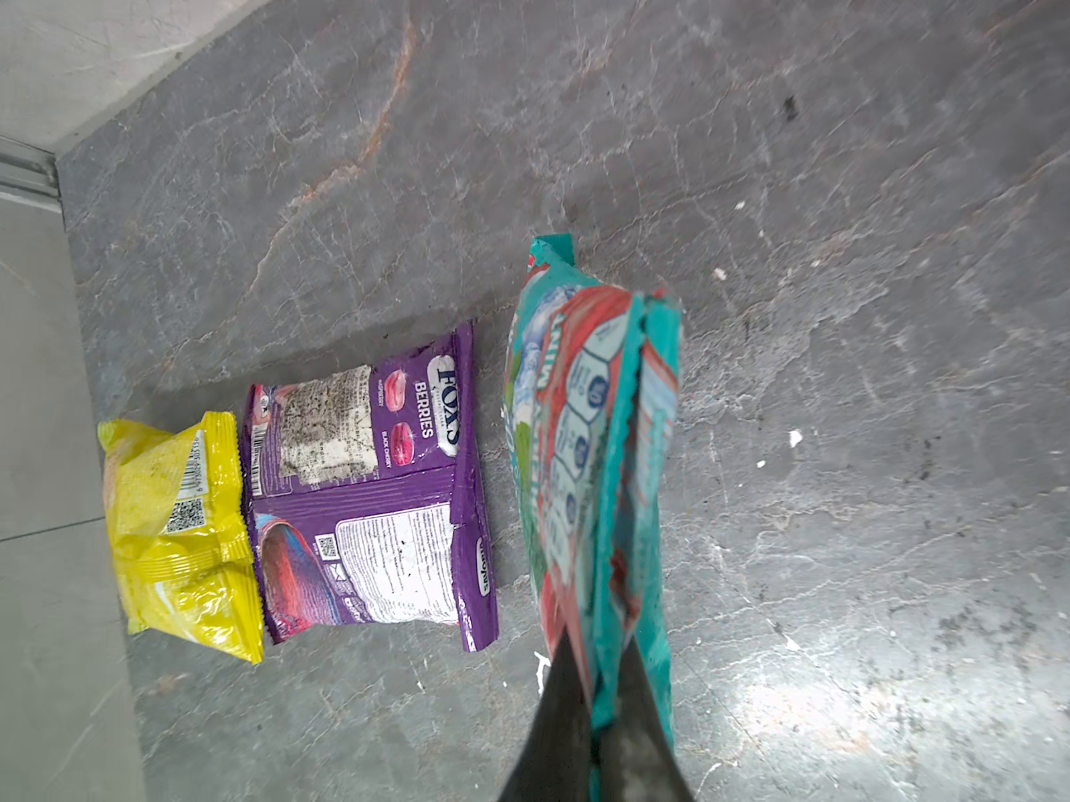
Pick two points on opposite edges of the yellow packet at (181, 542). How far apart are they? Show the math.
True size ≈ 7.0 cm
Opposite edges: (112, 552), (247, 533)
Size in the image = √((247 − 112)² + (552 − 533)²) = 136 px
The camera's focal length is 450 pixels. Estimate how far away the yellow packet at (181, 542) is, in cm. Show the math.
Depth = focal length × true size ÷ size in the image = 450 × 7.0 ÷ 136 = 23.2 cm
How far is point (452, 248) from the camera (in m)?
0.23
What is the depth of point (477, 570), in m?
0.20
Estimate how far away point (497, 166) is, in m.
0.22
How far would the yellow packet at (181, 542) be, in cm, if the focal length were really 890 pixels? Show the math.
Depth = focal length × true size ÷ size in the image = 890 × 7.0 ÷ 136 = 45.8 cm
